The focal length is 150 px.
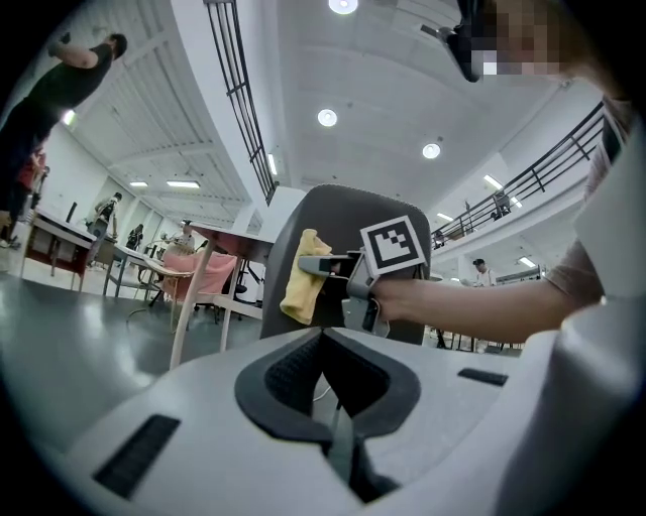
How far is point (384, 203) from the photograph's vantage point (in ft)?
1.048

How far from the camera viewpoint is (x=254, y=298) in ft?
8.273

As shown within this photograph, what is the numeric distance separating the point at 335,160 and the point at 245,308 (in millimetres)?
6421

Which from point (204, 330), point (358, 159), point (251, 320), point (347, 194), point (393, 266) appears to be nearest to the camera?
point (393, 266)

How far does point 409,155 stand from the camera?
4.377 m

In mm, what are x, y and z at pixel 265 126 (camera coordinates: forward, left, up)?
(3168, 1476, 3443)

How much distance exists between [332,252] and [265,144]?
4.795m

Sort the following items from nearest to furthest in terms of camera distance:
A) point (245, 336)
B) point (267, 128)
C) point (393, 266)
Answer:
point (393, 266), point (245, 336), point (267, 128)

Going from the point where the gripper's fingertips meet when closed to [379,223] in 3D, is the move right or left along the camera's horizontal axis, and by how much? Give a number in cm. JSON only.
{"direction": "right", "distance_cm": 11.4}

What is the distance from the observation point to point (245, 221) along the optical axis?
3.154 m

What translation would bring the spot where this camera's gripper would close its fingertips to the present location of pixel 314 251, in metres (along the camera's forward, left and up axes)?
(0.152, 0.021, 0.062)

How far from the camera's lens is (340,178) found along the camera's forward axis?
6.482 m

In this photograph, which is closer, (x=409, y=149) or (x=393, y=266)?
(x=393, y=266)

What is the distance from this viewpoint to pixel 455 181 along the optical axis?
14.464ft

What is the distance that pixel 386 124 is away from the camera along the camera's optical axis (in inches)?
141.46

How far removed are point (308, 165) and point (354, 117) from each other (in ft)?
9.649

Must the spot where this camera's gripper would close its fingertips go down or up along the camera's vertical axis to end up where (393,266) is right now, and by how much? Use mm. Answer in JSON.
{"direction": "up", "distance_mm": 42}

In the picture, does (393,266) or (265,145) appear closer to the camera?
(393,266)

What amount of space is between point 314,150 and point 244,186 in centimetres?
392.6

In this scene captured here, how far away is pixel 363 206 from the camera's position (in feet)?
1.034

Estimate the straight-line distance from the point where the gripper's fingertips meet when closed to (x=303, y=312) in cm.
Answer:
13.7

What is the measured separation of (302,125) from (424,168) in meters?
4.648

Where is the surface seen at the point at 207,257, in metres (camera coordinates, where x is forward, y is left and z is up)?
(0.631, 0.547, -0.004)

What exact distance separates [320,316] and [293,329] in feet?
0.194

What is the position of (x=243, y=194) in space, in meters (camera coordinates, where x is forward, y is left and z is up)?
(3.003, 1.716, 1.379)

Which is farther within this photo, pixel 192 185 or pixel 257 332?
pixel 192 185

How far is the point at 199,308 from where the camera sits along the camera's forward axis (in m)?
1.795
